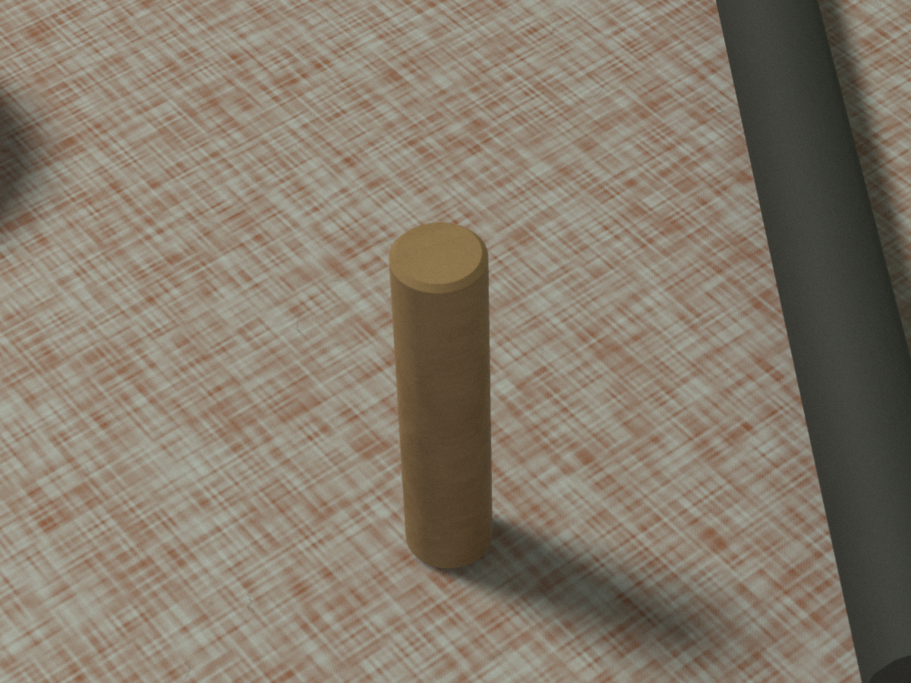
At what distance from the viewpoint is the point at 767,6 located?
0.561 m

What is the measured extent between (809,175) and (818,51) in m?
0.046

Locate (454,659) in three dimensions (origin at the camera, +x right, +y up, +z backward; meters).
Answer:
(0.000, -0.064, -0.464)

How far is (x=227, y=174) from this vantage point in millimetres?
562

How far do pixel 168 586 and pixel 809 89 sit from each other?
0.190 meters

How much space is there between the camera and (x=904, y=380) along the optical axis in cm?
48.1

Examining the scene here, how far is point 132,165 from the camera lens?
0.564m

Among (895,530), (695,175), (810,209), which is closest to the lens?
(895,530)

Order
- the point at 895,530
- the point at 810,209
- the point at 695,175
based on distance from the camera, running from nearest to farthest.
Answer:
the point at 895,530 → the point at 810,209 → the point at 695,175

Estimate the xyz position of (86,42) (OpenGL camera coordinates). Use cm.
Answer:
(-9.5, 7.7, -59.6)

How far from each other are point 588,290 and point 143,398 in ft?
0.344

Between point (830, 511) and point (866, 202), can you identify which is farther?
point (866, 202)

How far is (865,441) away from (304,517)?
4.65 inches

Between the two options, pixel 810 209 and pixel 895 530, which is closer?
pixel 895 530

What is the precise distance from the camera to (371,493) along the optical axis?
19.42 inches

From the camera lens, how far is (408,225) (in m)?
0.548

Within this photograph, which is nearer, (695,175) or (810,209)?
(810,209)

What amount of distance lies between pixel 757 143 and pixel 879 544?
0.122 metres

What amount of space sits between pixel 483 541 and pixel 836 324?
8.8 cm

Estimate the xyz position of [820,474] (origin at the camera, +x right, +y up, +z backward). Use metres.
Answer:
(0.075, -0.027, -0.476)

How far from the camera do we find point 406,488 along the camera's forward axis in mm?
466

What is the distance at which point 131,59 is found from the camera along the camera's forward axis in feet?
1.940

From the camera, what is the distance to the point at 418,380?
1.432 feet
